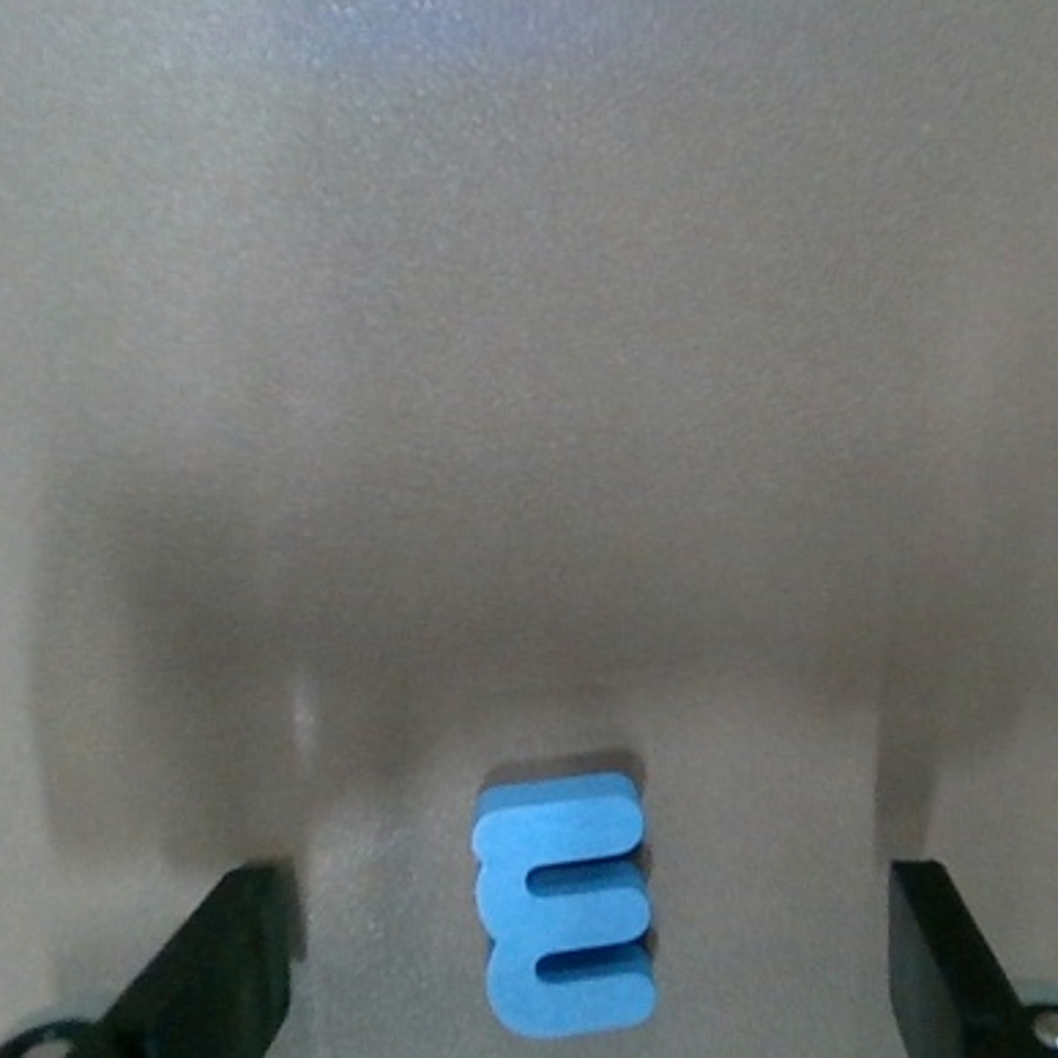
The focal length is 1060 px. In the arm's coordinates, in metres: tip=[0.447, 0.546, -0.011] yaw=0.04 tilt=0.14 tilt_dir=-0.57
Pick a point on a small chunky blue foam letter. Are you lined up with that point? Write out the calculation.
Small chunky blue foam letter: pixel (564, 909)
Going straight down, the gripper lands at: (589, 881)
Error right in the picture ≈ -0.004 m
Error up in the picture ≈ 0.007 m, after correcting for the viewing angle (in raw pixels, the point is below the landing spot)
Picture right, in the arm's axes = (cos(yaw), sin(yaw)) = (cos(0.04), sin(0.04)) = (0.999, 0.040)
Picture up, in the arm's axes = (-sin(yaw), cos(yaw)) = (-0.040, 0.999)
Move = error right × picture right + error up × picture up = -0.004 × (0.999, 0.040) + 0.007 × (-0.040, 0.999) = (-0.004, 0.007) m
Target = tip + move = (0.447, 0.546) + (-0.004, 0.007) = (0.443, 0.553) m
Length of the move = √((-0.004)² + 0.007²) = 0.008 m
Lined up (within 0.02 m)? 0.008 < 0.02, so yes
